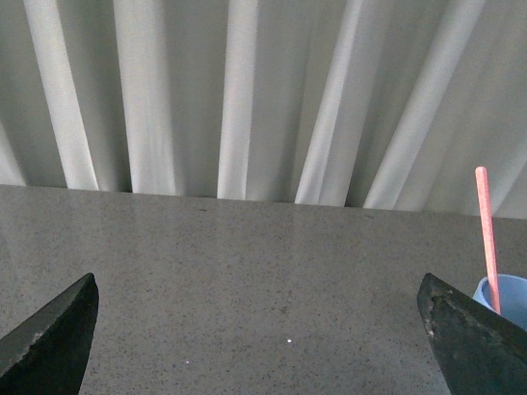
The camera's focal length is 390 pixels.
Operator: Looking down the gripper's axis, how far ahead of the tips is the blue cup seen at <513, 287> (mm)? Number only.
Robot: 206
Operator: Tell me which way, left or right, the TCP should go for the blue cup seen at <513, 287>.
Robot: right
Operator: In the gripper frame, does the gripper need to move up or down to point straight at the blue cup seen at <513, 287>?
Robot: down
